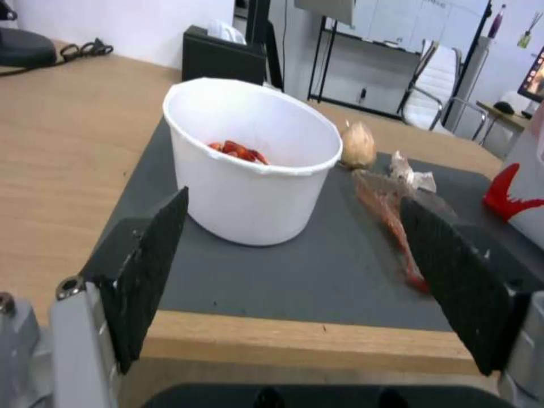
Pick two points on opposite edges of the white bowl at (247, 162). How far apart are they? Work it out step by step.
Actual size: about 18.1 cm
Opposite edges: (168, 123), (317, 197)
Size in the image = sqrt((317 - 168)^2 + (197 - 123)^2) = 166 px
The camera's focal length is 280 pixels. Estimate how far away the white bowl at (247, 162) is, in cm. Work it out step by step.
Distance = focal length * actual size / size in the image = 280 * 18.1 / 166 = 30.5 cm
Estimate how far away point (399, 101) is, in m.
3.281
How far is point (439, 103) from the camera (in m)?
2.121
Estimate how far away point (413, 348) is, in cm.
28.4
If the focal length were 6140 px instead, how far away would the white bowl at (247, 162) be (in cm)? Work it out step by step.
Distance = focal length * actual size / size in the image = 6140 * 18.1 / 166 = 669.5 cm
